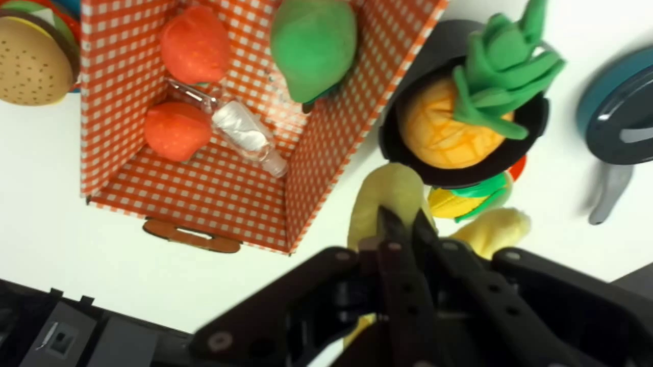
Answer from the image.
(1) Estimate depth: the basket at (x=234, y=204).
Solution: 0.360 metres.
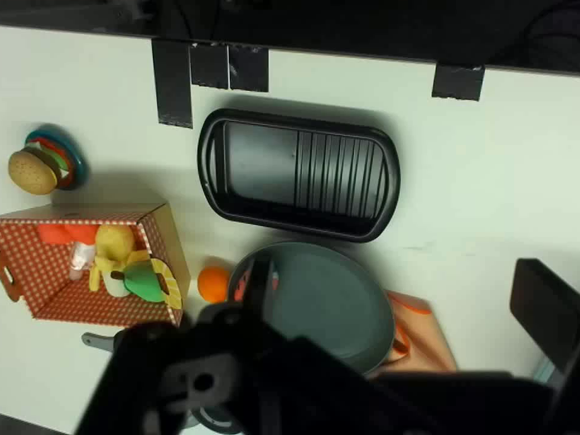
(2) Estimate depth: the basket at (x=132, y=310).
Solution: 0.705 metres.
